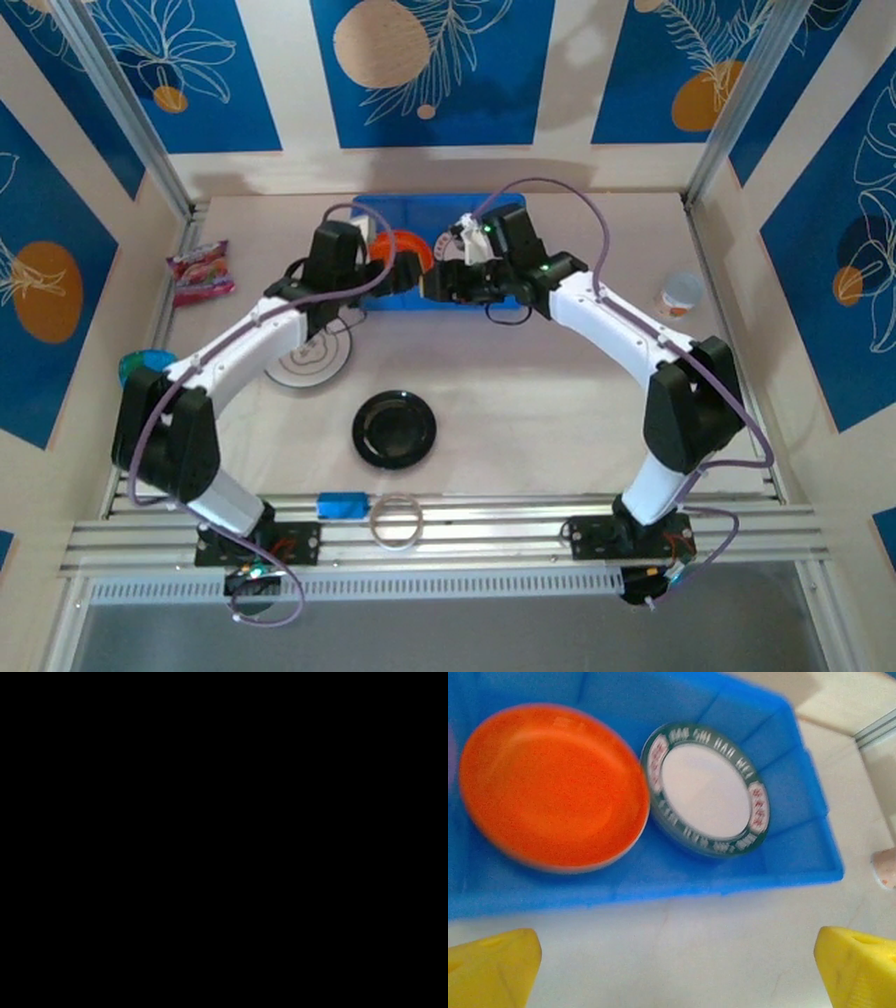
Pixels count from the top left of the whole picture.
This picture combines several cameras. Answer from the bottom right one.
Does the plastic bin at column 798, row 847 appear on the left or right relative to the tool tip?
right

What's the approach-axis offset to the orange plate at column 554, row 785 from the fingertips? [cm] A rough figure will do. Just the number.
17

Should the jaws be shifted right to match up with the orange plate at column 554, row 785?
no

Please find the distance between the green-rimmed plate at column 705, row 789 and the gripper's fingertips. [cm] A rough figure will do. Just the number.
27

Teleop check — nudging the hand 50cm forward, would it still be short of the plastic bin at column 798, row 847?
no

